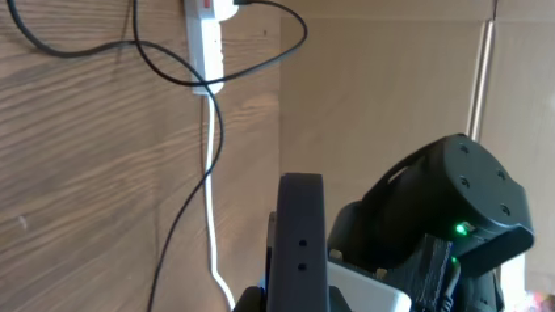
Prompt: Nearer to camera: the point at 311,236, or the point at 282,134?
(A) the point at 311,236
(B) the point at 282,134
Response: (A) the point at 311,236

Prompt: Nearer to camera: the point at 87,165, or the point at 448,308?
(A) the point at 87,165
(B) the point at 448,308
Response: (B) the point at 448,308

Prompt: Nearer to camera: the point at 396,102, or the point at 80,213?
(A) the point at 80,213
(B) the point at 396,102
Response: (A) the point at 80,213

Prompt: Could you estimate how far the point at 138,78 is from the camera?
(A) 1.50 m
(B) 0.47 m
(C) 0.27 m
(D) 0.84 m
Response: (B) 0.47 m

Prompt: Give an estimate of the distance between the point at 87,165 and the point at 138,78.
(A) 0.12 m
(B) 0.24 m
Response: (A) 0.12 m

Prompt: Any idea how far the point at 311,236 is from the point at 282,134?
(A) 0.95 m
(B) 0.47 m
Response: (A) 0.95 m

